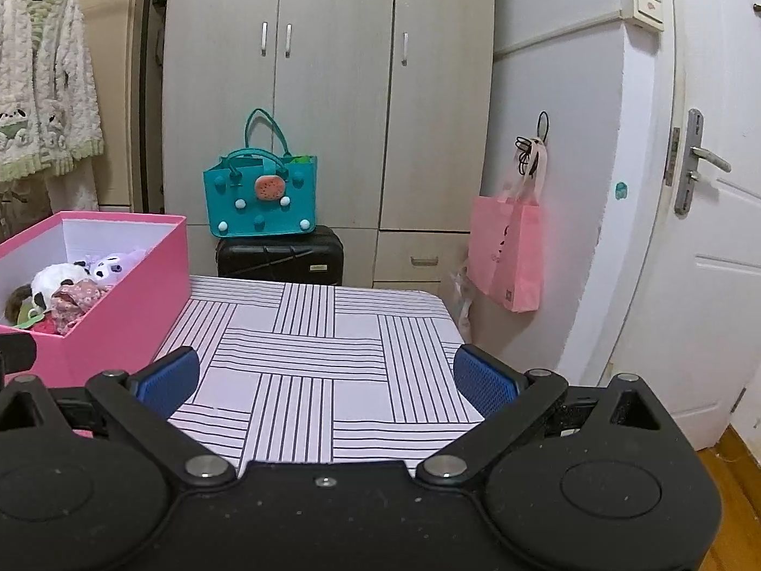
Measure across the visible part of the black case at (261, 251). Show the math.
Actual size ≈ 35.7 cm
Opposite edges: (216, 249), (344, 256)
Size in the image = √((344 - 216)² + (256 - 249)²) = 128 px
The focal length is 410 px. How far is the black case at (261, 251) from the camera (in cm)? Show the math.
Distance = focal length × actual size / size in the image = 410 × 35.7 / 128 = 114.4 cm
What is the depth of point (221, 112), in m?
1.155
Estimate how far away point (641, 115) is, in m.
0.577
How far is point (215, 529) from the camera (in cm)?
4.2
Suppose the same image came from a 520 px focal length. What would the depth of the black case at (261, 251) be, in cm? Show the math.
Distance = focal length × actual size / size in the image = 520 × 35.7 / 128 = 145.0 cm
